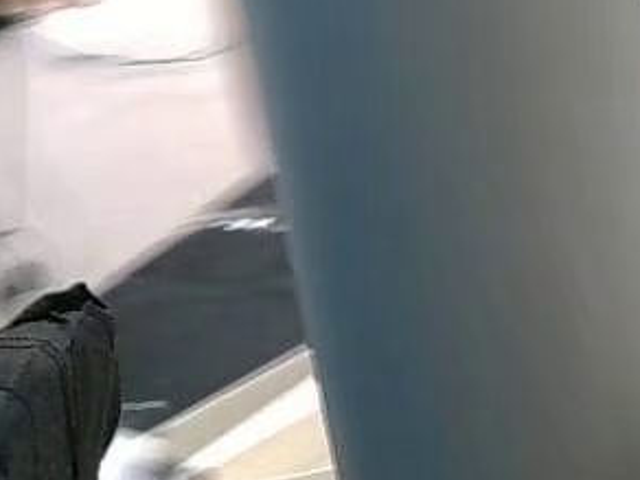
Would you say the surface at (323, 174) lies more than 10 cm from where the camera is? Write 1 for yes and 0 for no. 0
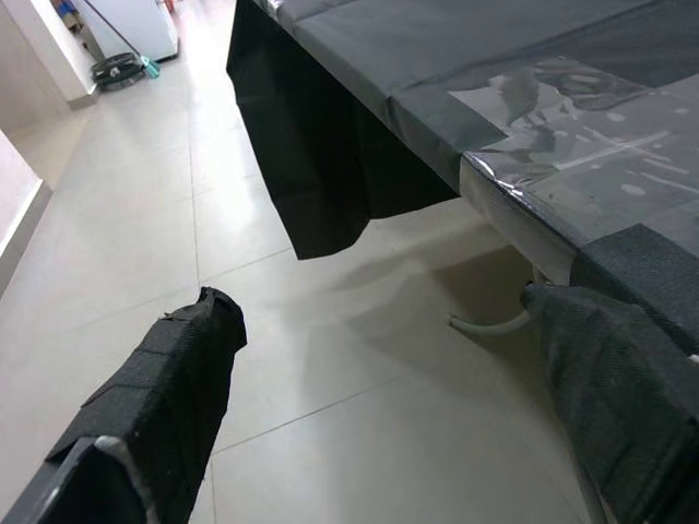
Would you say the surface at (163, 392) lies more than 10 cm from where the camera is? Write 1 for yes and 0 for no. 0
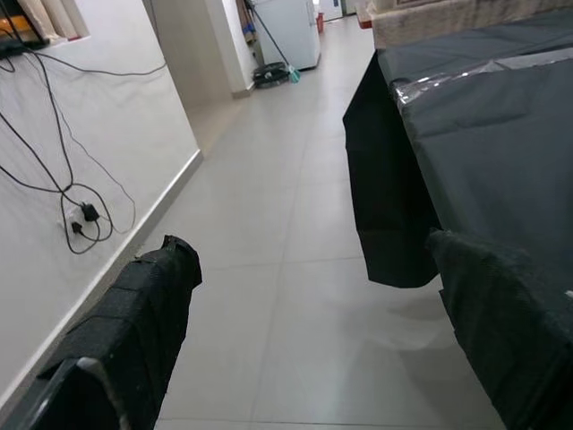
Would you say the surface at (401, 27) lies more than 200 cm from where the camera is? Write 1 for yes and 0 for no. 0
